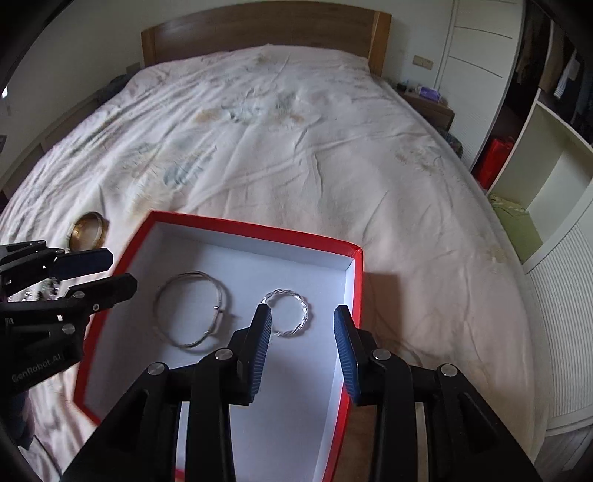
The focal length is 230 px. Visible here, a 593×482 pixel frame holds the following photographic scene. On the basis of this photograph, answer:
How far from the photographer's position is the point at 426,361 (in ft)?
0.485

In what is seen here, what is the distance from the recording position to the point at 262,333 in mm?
91

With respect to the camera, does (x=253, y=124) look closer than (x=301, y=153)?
No

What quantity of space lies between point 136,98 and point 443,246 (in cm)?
122.1

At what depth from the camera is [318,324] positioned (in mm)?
181

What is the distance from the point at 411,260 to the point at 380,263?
32 mm

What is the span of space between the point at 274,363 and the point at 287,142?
0.298 metres

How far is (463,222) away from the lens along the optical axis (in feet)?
0.747

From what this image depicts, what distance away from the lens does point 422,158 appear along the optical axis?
316 millimetres

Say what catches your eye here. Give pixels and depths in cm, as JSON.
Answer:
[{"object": "red box", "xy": [237, 228], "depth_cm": 18.8}, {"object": "wide bed", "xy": [296, 156], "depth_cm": 29.5}]

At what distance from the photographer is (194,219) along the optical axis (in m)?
0.189

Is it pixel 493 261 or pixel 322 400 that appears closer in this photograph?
pixel 322 400

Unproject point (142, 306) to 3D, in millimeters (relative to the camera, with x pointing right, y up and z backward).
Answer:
(-150, -50, -173)

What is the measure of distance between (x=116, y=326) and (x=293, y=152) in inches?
11.92

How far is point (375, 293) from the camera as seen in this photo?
0.622 ft

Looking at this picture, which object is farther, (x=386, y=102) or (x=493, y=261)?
(x=386, y=102)

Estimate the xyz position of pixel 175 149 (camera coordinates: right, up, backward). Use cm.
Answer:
(-21.4, 17.5, -31.8)

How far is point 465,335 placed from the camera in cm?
15.6
